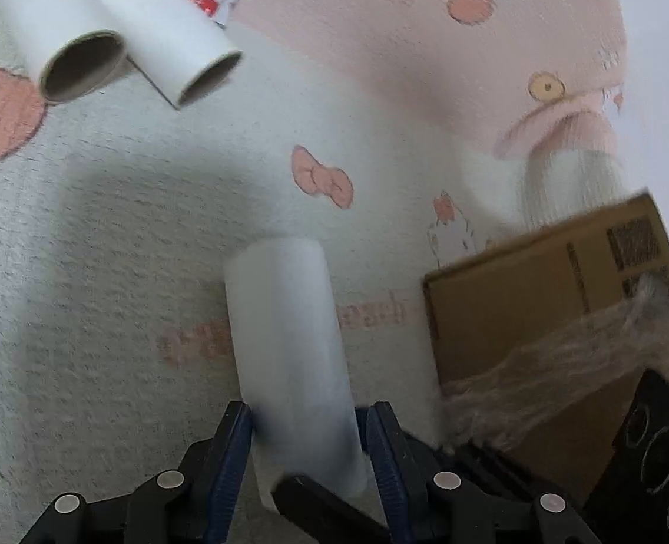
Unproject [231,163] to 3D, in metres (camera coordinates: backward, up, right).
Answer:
(-0.177, 0.057, -0.052)

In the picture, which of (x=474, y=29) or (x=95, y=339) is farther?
(x=474, y=29)

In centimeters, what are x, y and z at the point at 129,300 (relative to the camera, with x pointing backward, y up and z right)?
(-11.8, -0.9, -7.5)

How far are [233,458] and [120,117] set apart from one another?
0.497 feet

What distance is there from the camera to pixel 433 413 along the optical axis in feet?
0.783

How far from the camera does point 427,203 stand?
0.345 m

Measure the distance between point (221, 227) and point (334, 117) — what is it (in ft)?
0.526

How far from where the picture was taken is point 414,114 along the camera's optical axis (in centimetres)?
41.4

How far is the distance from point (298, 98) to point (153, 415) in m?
0.226

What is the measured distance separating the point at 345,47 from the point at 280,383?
34.5cm

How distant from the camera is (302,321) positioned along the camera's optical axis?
11.9 centimetres

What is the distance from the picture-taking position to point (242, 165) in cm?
18.3

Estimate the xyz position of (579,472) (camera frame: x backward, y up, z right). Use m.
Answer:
(-0.166, -0.122, 0.162)

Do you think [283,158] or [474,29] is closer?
[283,158]

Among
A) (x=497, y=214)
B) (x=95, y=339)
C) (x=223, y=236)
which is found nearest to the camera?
(x=95, y=339)

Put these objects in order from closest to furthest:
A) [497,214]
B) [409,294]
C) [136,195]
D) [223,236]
[136,195]
[223,236]
[409,294]
[497,214]

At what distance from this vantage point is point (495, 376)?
224 millimetres

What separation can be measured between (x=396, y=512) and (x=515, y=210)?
0.547 m

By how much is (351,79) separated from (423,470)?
1.122 feet

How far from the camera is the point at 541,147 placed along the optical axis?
0.492 meters

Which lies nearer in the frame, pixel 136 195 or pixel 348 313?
pixel 136 195

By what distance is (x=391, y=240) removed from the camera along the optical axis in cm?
26.9

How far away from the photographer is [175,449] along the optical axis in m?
0.110
